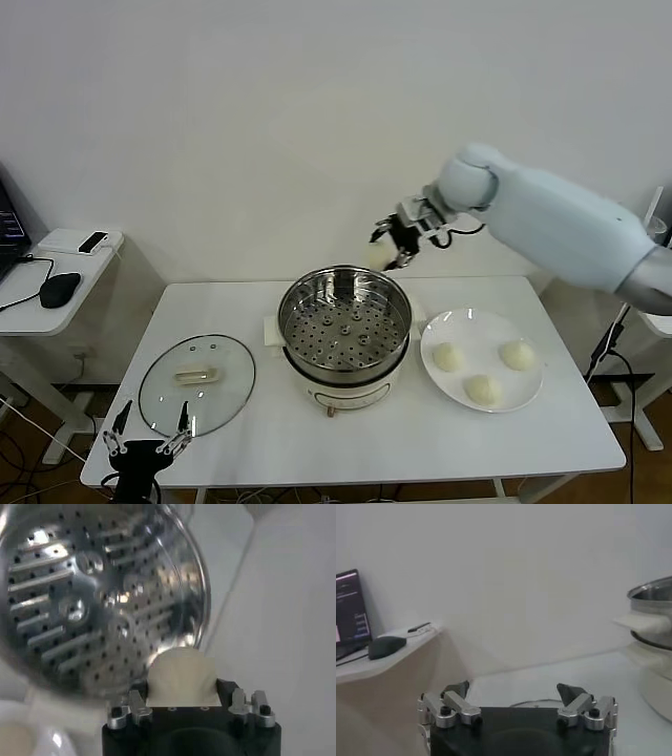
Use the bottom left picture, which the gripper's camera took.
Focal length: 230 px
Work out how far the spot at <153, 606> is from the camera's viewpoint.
Roughly 15 inches.
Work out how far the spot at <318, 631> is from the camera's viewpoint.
Roughly 16 inches.
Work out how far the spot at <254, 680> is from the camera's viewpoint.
Roughly 18 inches.
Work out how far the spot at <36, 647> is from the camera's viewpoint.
Roughly 12 inches.
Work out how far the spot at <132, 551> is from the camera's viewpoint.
Roughly 15 inches.
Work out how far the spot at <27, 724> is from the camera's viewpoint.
Roughly 15 inches.
